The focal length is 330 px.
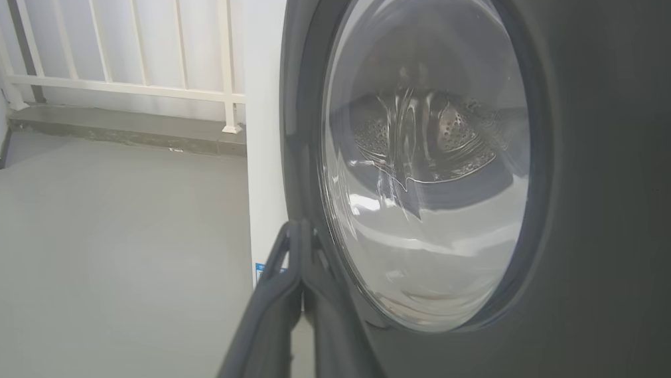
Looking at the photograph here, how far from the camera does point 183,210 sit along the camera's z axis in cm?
100.0

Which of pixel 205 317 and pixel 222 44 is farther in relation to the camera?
pixel 222 44

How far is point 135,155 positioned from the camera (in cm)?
133.7

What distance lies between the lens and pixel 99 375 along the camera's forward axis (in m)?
0.524

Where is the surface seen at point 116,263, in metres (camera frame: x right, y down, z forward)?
(-0.545, 0.186, 0.765)

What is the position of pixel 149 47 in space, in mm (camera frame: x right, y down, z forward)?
(-798, -608, 1341)

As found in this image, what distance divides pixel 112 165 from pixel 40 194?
277mm

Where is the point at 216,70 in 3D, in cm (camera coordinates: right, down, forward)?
(-51.2, -50.7, 137.2)

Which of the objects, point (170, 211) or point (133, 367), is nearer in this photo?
point (133, 367)

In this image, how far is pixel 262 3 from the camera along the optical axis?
1.385 feet

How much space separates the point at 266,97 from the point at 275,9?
11.5 centimetres

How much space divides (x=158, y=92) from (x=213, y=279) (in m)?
1.062

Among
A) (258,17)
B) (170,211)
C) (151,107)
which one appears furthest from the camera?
(151,107)

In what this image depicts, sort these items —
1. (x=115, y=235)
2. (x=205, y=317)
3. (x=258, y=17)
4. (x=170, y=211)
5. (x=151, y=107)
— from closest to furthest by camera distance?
(x=258, y=17)
(x=205, y=317)
(x=115, y=235)
(x=170, y=211)
(x=151, y=107)

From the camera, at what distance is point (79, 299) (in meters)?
0.655

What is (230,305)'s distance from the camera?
2.283 ft

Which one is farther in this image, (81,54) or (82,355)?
(81,54)

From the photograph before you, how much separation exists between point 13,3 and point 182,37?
78.3 centimetres

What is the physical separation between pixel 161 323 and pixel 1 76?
1.621 metres

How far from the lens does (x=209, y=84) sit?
1.402 meters

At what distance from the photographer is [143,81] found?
1.413 m

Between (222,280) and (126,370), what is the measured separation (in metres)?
0.262

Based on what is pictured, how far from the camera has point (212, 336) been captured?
0.625 meters
